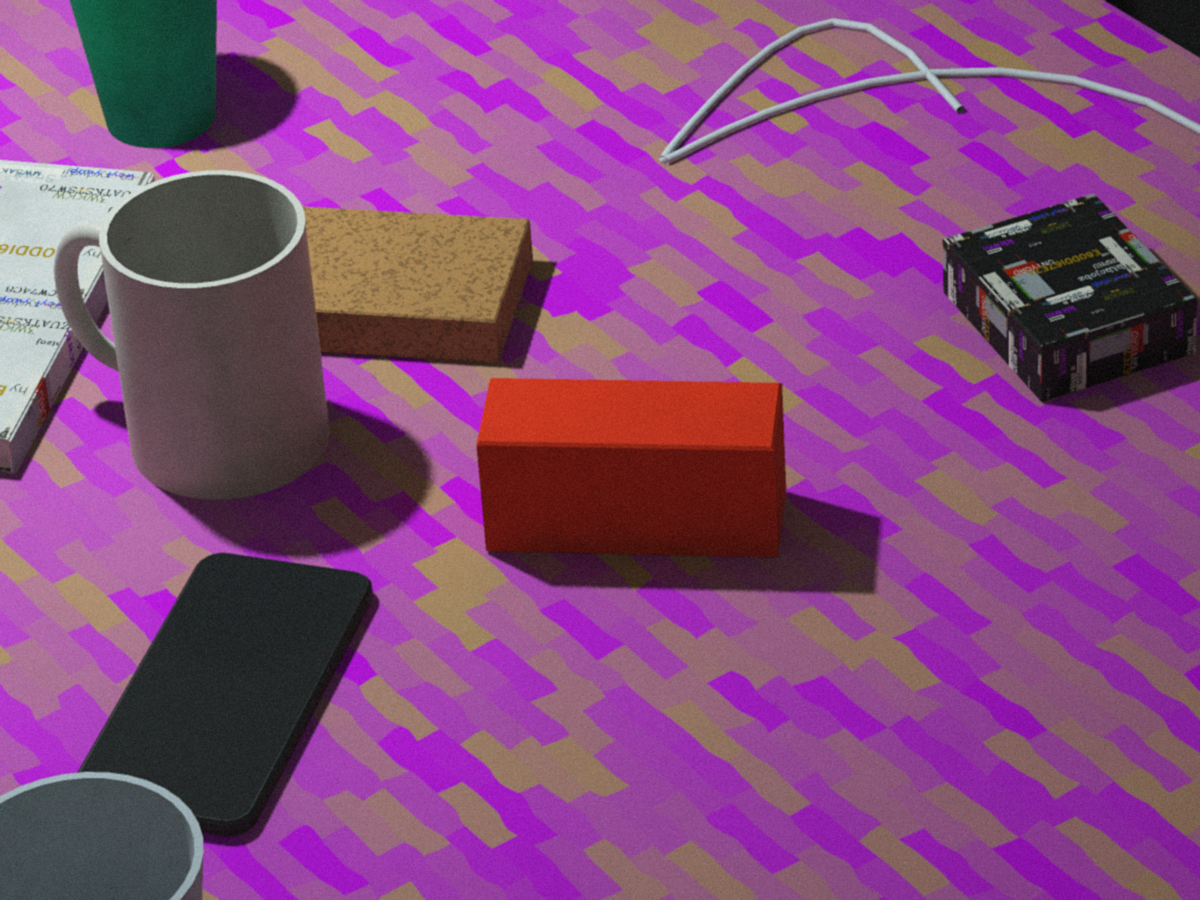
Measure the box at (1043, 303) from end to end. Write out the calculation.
Physical span: about 8.3 cm
Edges: (974, 326), (1163, 266)
Apparent span = sqrt((1163 - 974)^2 + (326 - 266)^2) = 198 px
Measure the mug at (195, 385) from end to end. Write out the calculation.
Physical span: about 13.2 cm
Edges: (171, 176), (209, 499)
Apparent span = sqrt((209 - 171)^2 + (499 - 176)^2) = 325 px
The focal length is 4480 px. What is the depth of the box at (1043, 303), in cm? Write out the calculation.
Distance from the camera = focal length * physical span / apparent span = 4480 * 8.3 / 198 = 187.8 cm
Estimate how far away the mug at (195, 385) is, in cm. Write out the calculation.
Distance from the camera = focal length * physical span / apparent span = 4480 * 13.2 / 325 = 182.0 cm
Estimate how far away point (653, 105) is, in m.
2.034
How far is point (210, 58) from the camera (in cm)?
201.7
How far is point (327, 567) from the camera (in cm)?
176.8
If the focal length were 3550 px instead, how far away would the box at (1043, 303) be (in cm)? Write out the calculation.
Distance from the camera = focal length * physical span / apparent span = 3550 * 8.3 / 198 = 148.8 cm
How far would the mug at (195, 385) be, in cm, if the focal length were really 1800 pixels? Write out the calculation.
Distance from the camera = focal length * physical span / apparent span = 1800 * 13.2 / 325 = 73.1 cm
